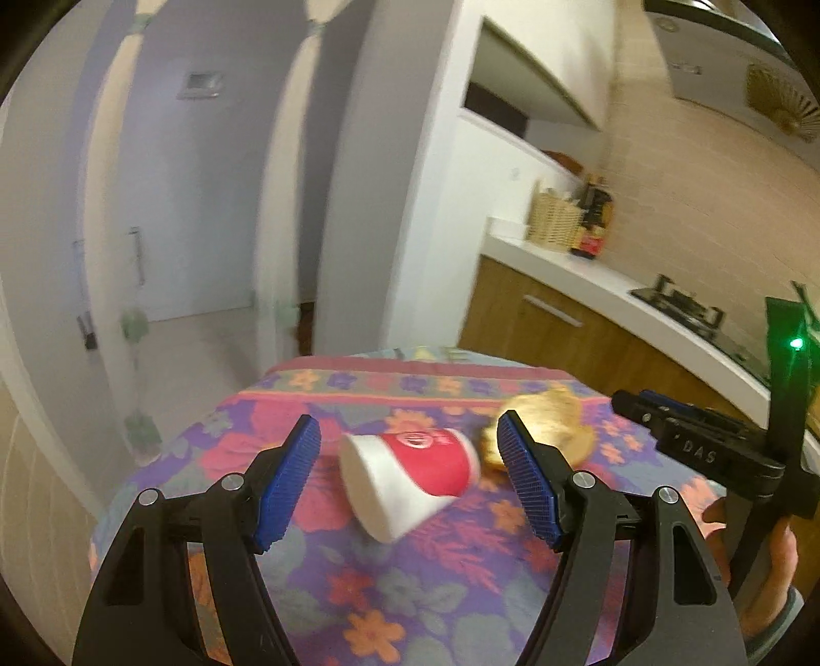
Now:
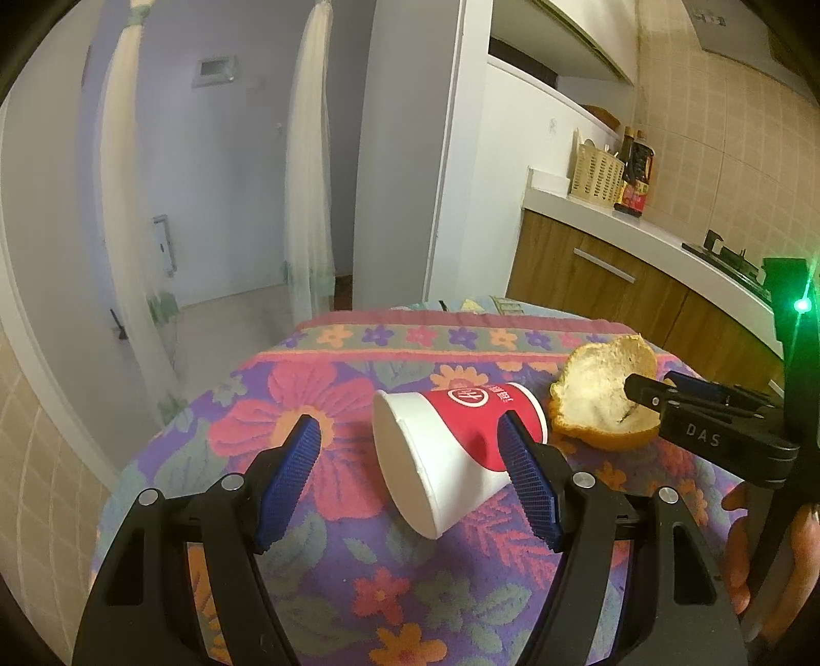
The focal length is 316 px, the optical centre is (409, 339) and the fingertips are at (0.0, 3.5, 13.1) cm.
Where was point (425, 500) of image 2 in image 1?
[383, 516]
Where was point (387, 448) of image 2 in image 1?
[353, 476]
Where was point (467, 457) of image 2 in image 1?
[415, 487]
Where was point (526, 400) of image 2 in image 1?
[461, 443]
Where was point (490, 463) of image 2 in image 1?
[431, 490]
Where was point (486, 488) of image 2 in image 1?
[431, 509]
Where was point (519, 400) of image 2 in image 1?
[456, 443]
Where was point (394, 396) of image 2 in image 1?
[355, 436]
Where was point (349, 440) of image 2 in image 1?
[320, 470]
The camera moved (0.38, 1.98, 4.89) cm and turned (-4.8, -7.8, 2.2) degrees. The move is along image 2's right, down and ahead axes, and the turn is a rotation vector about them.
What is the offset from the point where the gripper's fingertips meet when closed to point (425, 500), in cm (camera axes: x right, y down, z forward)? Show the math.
In image 1: (383, 516)
Lens distortion: too large to triangulate
Depth by eye ≈ 11.4 cm
Right of the camera ≈ 0.6 cm
Down from the camera ≈ 6.5 cm
From the fingertips = (right, down, depth) − fingertips = (0.6, 6.5, 11.4) − (0.0, 3.5, 13.1) = (0.6, 3.0, -1.7) cm
Would the fingertips close on that exact spot? no
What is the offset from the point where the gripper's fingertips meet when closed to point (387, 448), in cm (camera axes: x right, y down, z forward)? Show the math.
In image 1: (353, 476)
Lens distortion: too large to triangulate
Depth by eye ≈ 14.9 cm
Right of the camera ≈ -1.1 cm
Down from the camera ≈ 5.4 cm
From the fingertips = (right, down, depth) − fingertips = (-1.1, 5.4, 14.9) − (0.0, 3.5, 13.1) = (-1.1, 1.9, 1.8) cm
Would the fingertips close on that exact spot? no
